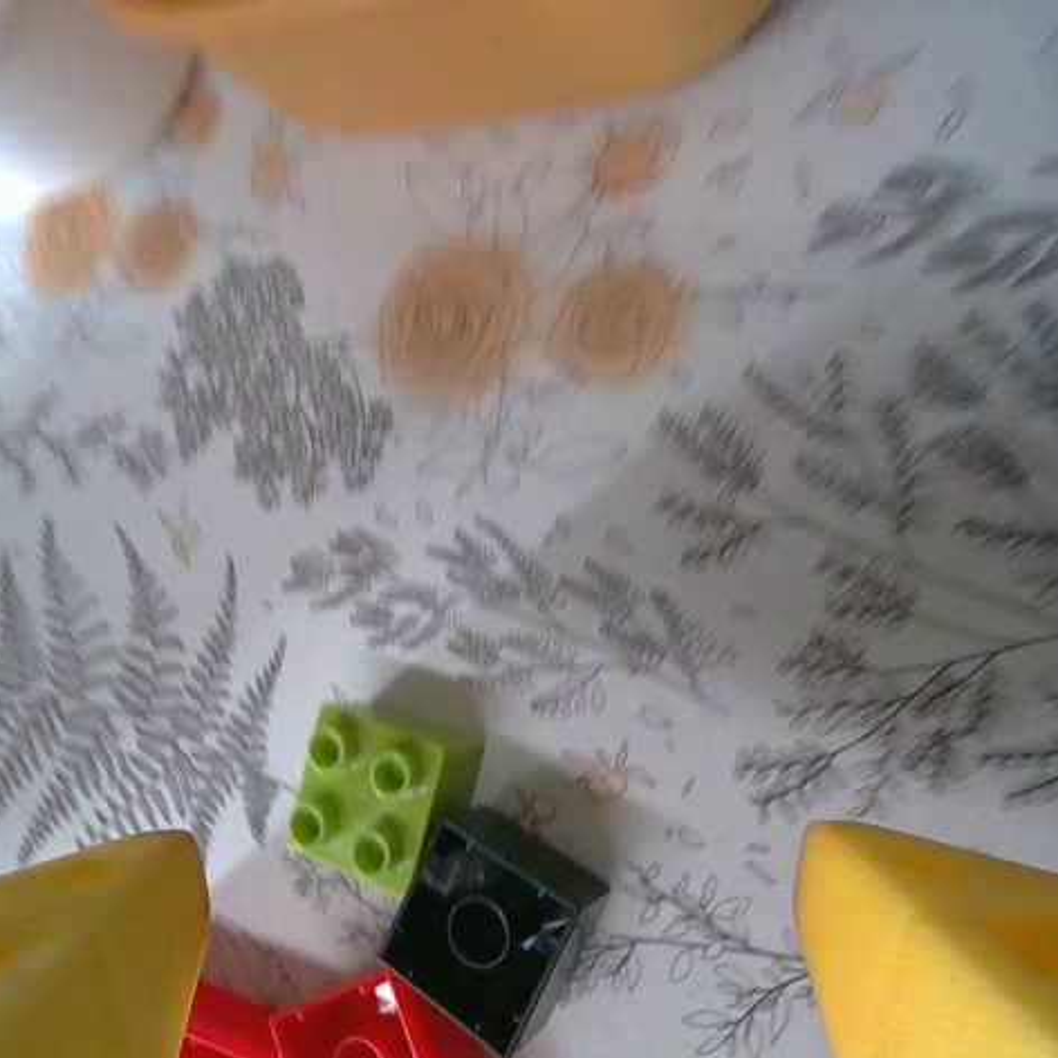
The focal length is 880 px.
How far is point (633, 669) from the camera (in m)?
0.18
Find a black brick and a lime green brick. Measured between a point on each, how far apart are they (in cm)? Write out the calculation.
Black brick: at (489, 924), depth ≈ 16.1 cm
Lime green brick: at (368, 785), depth ≈ 17.9 cm
Gap across the image ≈ 3.2 cm
Depth gap = 17.9 − 16.1 = 1.8 cm
Total distance = √(gap across the image² + depth gap²) = √(3.2² + 1.8²) = 3.7 cm
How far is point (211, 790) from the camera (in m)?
0.22
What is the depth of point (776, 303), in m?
0.18
